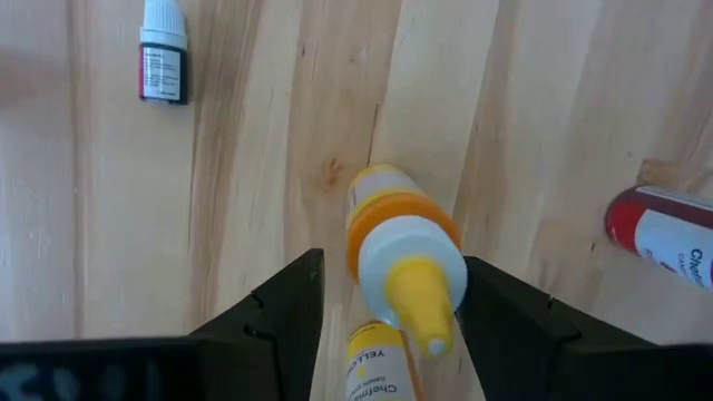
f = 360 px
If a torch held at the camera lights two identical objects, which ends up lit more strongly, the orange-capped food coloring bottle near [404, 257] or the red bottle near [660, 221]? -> The orange-capped food coloring bottle.
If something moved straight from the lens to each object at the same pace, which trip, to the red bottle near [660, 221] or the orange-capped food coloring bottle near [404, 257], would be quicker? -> The orange-capped food coloring bottle.
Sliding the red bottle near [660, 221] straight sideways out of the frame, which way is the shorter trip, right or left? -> Right.
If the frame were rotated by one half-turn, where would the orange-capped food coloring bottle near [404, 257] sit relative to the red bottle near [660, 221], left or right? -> Right.
